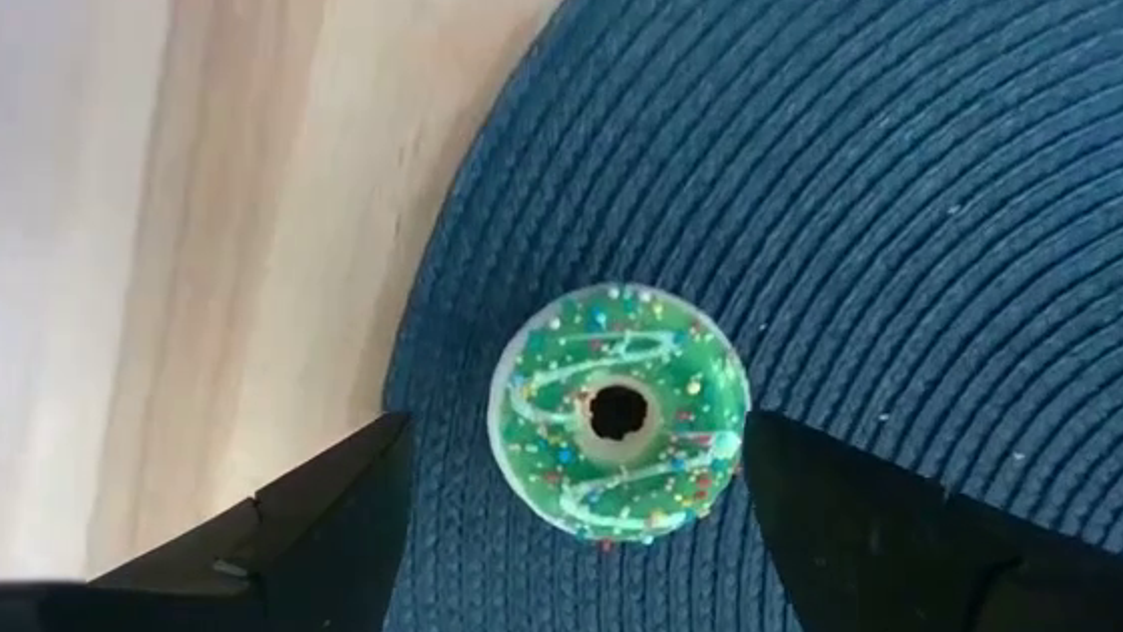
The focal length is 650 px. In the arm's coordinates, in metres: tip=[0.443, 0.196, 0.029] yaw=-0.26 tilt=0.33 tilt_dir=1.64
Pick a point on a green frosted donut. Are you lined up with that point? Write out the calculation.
Green frosted donut: pixel (618, 408)
Spot straight below the gripper: (595, 431)
Gap right in the image ~ 0.004 m
Gap up in the image ~ 0.004 m
Image right, in the arm's axes = (cos(yaw), sin(yaw)) = (cos(-0.26), sin(-0.26)) = (0.966, -0.257)
Image up, in the arm's axes = (-sin(yaw), cos(yaw)) = (0.257, 0.966)
Move = gap right * image right + gap up * image up = 0.004 * (0.966, -0.257) + 0.004 * (0.257, 0.966) = (0.005, 0.003) m
New position = tip + move = (0.443, 0.196) + (0.005, 0.003) = (0.448, 0.199) m
Distance to move = sqrt(0.005**2 + 0.003**2) = 0.006 m
Lined up (within 0.02 m)? 0.006 < 0.02, so yes
